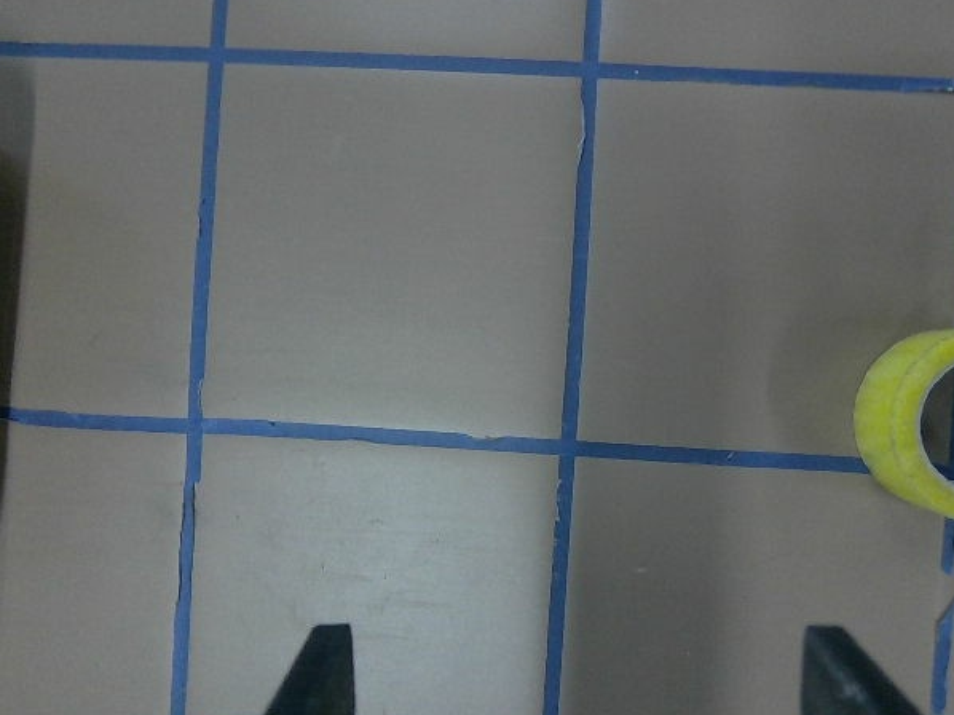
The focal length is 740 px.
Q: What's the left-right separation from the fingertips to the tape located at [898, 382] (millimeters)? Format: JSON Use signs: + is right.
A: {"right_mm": 199}
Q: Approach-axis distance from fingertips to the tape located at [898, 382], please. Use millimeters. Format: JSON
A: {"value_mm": 250}
